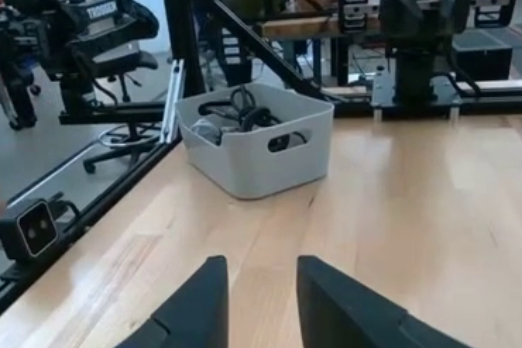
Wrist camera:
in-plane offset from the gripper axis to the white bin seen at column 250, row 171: right: 0.5 inches and down: 3.4 inches
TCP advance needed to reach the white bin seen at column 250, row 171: 14.8 inches
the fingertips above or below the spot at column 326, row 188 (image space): below
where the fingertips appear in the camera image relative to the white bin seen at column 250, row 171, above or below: below
